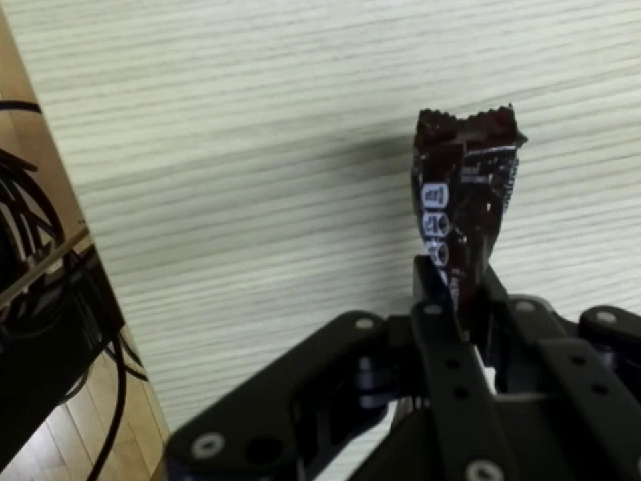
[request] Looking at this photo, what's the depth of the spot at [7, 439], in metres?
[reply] It's 0.384 metres away.
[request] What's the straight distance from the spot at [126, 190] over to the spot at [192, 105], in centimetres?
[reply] approx 4.4 centimetres
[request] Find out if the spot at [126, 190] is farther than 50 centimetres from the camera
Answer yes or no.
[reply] No.
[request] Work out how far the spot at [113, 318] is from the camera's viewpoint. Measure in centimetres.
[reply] Depth: 54.7 centimetres.
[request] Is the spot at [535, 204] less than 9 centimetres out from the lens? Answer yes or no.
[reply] No.
